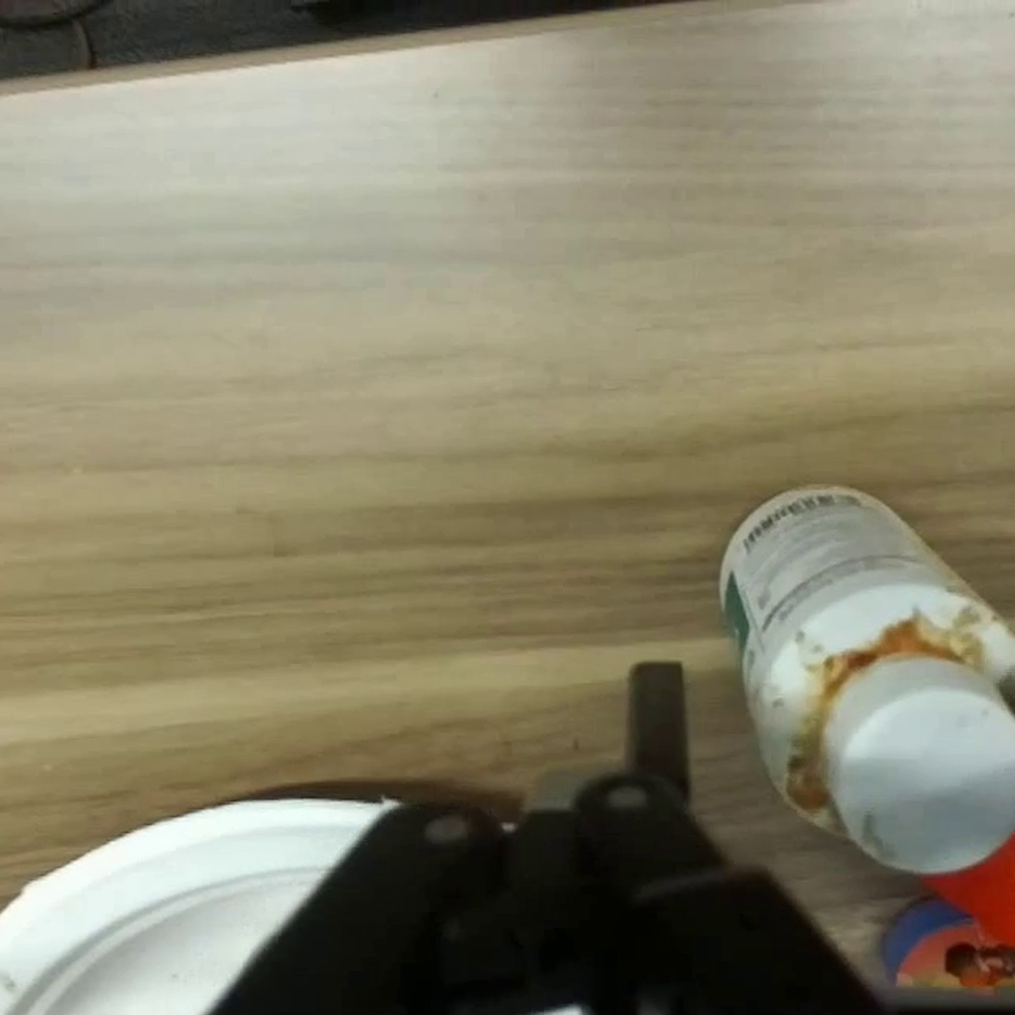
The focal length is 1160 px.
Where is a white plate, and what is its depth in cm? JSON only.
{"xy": [114, 950], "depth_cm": 25.1}
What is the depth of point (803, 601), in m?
0.17
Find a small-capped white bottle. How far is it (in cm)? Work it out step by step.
Pixel: (887, 661)
Edges: (775, 781), (968, 587)
Size in pixels = √((968 - 775)² + (781 - 587)²) = 274 px
Real size ≈ 4.0 cm
Depth = focal length · real size / size in pixels = 1160 · 4.0 / 274 = 16.9 cm
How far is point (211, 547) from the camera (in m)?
0.24
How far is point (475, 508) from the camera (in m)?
0.24
